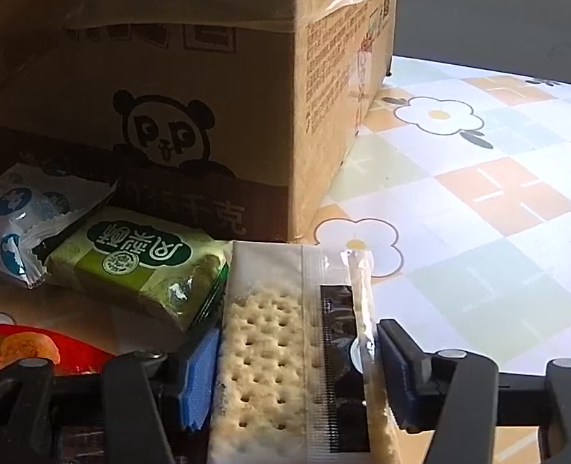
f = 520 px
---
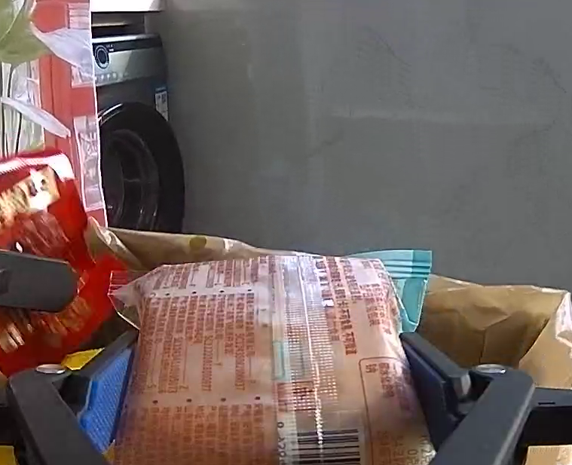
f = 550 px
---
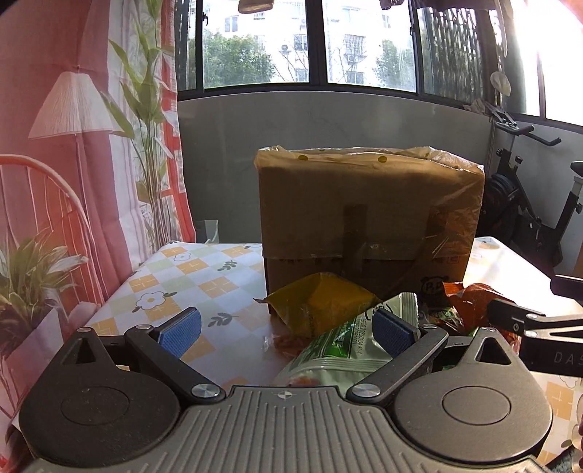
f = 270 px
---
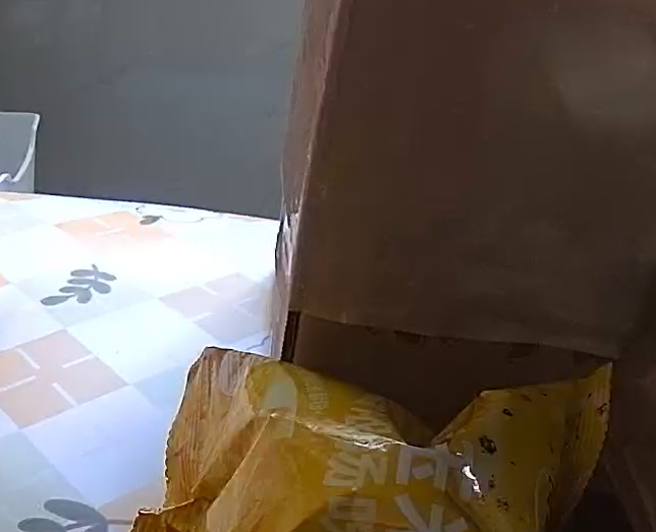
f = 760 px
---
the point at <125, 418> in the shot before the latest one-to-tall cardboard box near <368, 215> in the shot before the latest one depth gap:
26.8 centimetres
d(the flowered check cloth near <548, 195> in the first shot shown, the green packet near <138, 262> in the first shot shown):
20.1 centimetres
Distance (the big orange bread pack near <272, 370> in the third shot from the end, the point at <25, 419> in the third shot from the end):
5.5 centimetres
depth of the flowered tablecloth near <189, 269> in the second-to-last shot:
53.2 centimetres
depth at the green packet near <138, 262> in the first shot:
19.1 centimetres
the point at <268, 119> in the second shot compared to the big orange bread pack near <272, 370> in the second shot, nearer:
the big orange bread pack near <272, 370> in the second shot
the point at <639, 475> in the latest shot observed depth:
21.0 centimetres
